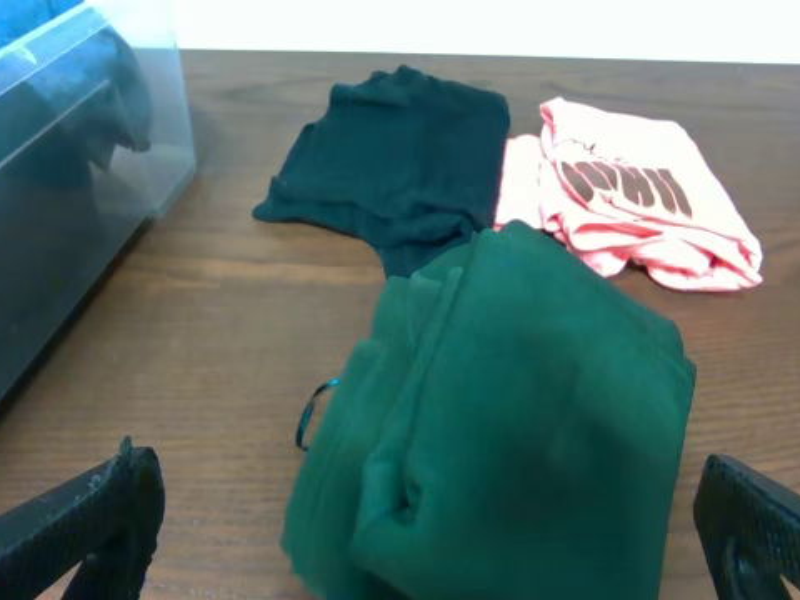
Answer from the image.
[request] To place the container located at (45, 140) at the black garment located at (387, 177), which direction across the image would it travel, left or right?
[reply] right
[request] Is the direct distance between the pink garment located at (609, 184) and the gripper's fingertips over 10cm?
[reply] yes
[request] Does forward motion of 30cm put the gripper's fingertips on the near side of the point level with the container located at (45, 140)?
[reply] no
[request] From the camera's viewpoint, does the black garment located at (387, 177) sit closer or farther than the container located at (45, 140)?
[reply] farther
